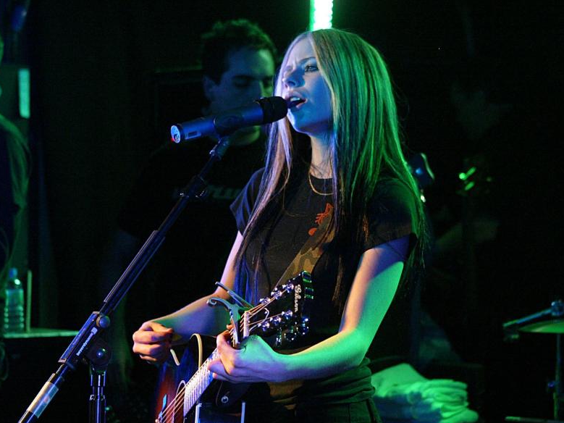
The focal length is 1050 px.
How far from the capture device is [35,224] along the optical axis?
5341 mm

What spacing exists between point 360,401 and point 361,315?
23cm

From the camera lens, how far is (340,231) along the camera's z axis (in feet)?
8.27

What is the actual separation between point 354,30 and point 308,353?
132 inches

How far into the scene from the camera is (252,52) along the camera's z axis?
167 inches

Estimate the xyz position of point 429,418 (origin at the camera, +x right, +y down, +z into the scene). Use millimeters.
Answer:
(581, 812, 4135)

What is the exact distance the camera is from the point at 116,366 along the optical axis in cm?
407

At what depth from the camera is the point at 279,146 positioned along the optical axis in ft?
9.34

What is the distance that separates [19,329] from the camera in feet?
16.1

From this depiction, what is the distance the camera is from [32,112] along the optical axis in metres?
5.16

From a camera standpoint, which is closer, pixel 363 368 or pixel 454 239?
pixel 363 368

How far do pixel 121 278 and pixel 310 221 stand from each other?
513mm

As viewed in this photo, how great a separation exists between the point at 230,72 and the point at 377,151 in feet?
5.59

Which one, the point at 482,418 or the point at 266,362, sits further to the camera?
the point at 482,418

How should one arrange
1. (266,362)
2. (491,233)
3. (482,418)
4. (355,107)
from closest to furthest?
(266,362) → (355,107) → (482,418) → (491,233)

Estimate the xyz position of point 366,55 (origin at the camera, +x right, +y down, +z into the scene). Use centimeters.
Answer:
(22, -40, 268)

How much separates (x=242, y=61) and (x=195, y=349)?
69.4 inches

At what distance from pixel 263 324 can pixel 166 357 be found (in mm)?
544

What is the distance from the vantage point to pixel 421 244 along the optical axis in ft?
8.59

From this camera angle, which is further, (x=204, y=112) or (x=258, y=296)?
(x=204, y=112)

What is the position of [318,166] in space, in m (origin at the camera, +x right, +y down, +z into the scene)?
(0.09, -0.11, 2.70)

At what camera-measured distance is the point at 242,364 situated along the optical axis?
223 centimetres

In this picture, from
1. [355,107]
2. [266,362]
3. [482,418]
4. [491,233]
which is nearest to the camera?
[266,362]
